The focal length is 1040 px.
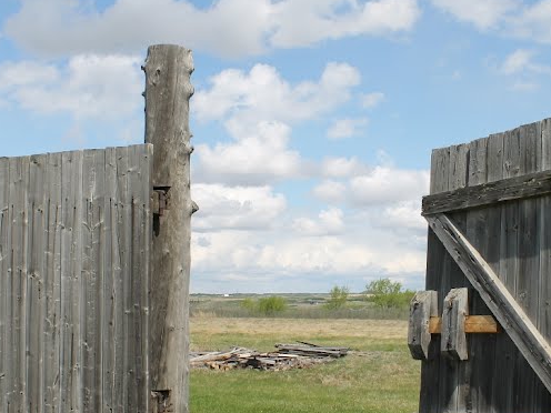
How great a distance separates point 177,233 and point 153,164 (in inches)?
26.8

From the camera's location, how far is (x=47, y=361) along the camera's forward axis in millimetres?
10113

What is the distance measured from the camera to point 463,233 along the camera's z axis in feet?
29.9

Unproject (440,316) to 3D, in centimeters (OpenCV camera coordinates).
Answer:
(146, 98, 922)

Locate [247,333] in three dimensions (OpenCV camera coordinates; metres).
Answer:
(-1.52, 6.84, 56.19)

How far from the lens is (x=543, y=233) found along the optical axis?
8305 mm

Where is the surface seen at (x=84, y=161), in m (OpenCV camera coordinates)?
(-1.82, -0.43, 10.02)

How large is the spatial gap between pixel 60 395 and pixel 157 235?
183cm

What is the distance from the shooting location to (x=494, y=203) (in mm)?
8753

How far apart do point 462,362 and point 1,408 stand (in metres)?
4.63

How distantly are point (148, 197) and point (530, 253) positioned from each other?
3451 mm

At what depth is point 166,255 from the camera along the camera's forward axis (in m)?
9.69

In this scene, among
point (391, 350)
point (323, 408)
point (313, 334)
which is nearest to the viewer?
point (323, 408)

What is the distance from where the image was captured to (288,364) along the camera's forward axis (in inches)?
969

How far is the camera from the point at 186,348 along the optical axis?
9769 mm

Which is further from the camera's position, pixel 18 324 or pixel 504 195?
pixel 18 324

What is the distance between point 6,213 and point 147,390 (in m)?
2.51

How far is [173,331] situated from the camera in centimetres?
966

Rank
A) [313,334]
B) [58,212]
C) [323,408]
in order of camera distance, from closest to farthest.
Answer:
[58,212] < [323,408] < [313,334]

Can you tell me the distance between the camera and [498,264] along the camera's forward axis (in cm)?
873

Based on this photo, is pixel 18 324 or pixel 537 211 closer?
pixel 537 211

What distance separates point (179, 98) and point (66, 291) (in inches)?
84.3
